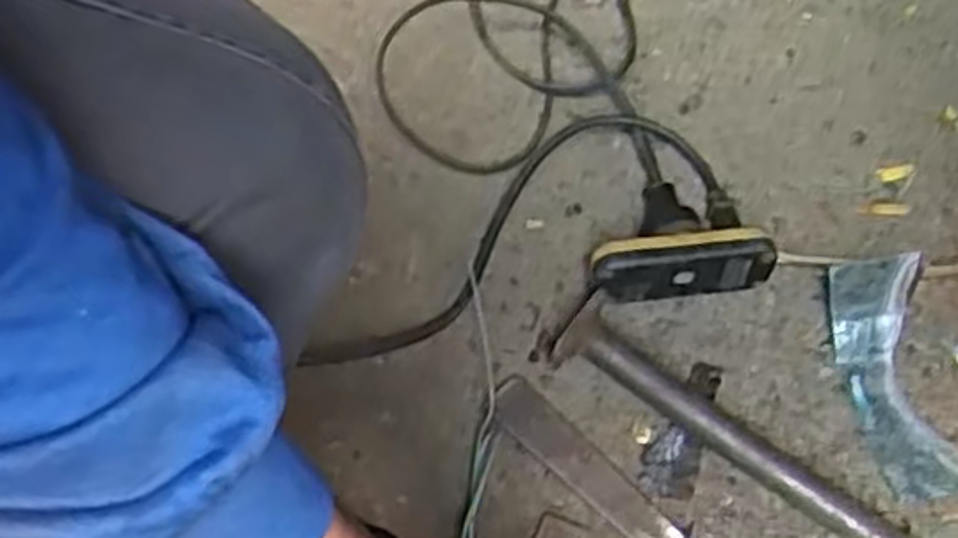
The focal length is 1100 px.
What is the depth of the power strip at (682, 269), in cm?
66.6
